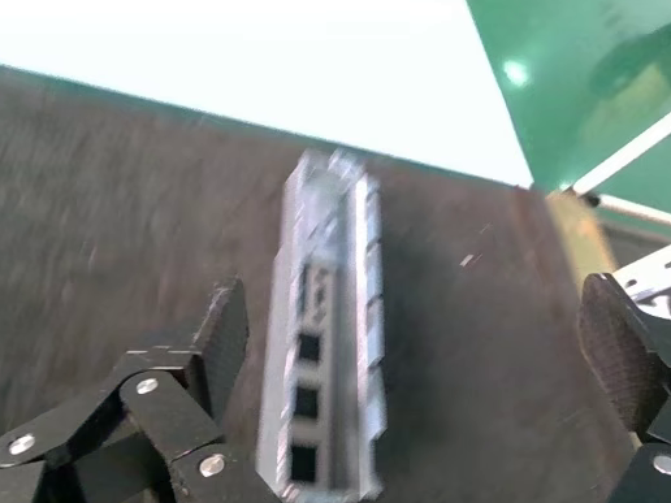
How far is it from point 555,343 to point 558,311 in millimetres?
20

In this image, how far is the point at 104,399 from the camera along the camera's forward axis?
10.9 cm

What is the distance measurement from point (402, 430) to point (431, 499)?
0.03m

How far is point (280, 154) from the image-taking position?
0.26 metres

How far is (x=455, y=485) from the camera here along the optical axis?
222mm

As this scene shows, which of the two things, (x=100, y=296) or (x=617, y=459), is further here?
(x=617, y=459)

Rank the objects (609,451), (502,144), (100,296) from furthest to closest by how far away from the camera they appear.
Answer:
(502,144) > (609,451) > (100,296)

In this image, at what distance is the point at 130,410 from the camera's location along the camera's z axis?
10.4 cm

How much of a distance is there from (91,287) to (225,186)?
6.9 centimetres

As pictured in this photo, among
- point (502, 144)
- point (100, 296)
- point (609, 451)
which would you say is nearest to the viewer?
point (100, 296)

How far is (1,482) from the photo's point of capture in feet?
0.29

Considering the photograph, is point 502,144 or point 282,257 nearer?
point 282,257

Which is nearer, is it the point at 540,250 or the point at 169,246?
the point at 169,246

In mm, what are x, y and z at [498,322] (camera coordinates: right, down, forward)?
(80, 35, 271)

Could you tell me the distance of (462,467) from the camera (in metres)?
0.23

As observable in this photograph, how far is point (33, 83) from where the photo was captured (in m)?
0.22

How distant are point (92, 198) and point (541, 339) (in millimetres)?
213

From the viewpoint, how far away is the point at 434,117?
52.9cm

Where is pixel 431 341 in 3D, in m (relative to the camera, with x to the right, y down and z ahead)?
(0.043, 0.040, 0.248)

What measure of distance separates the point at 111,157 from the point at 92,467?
14.3cm

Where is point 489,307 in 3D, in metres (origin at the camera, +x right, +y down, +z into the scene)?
(0.076, 0.028, 0.273)

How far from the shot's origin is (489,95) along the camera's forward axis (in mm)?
600
